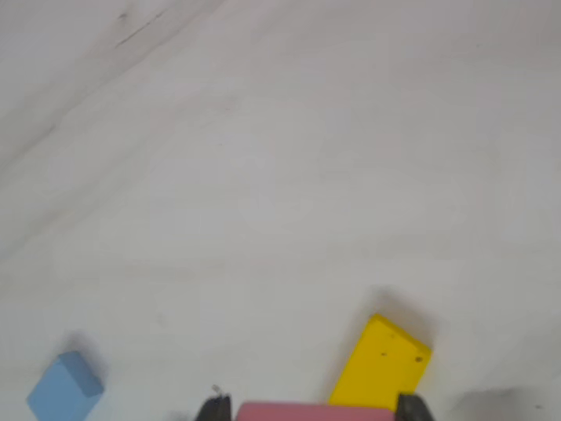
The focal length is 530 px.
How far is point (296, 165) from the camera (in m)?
0.281
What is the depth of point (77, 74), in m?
0.342
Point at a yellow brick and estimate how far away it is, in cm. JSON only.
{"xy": [391, 356], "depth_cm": 23.2}
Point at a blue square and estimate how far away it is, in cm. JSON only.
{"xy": [67, 393], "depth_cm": 28.5}
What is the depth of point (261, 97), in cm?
29.6
